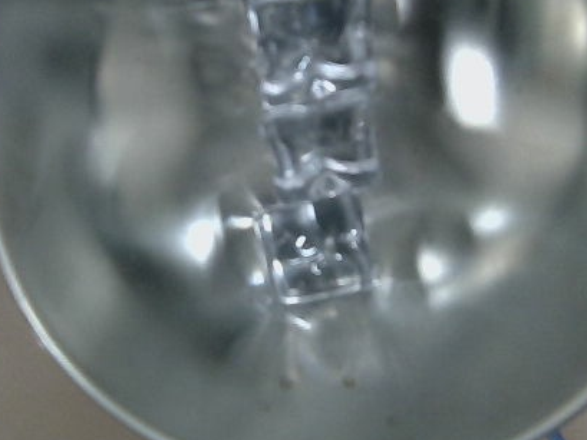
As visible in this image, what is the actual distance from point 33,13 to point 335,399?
0.13 meters

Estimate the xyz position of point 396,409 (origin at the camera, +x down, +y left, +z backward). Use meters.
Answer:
(0.043, -0.024, -0.156)

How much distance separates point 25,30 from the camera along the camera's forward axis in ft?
0.56

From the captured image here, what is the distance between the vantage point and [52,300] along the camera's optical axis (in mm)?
158

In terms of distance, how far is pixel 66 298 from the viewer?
16.1cm

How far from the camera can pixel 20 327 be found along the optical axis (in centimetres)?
36.9

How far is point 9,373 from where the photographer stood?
0.38 metres

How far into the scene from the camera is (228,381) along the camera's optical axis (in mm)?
160

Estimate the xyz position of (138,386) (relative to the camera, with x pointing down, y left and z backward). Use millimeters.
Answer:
(38, 35, -152)

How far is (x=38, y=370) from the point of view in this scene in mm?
376

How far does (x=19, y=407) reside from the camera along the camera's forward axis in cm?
38.2

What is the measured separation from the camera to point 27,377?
37.7 cm

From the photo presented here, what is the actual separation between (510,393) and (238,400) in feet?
0.21

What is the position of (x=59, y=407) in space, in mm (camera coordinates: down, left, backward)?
(110, 136, -385)
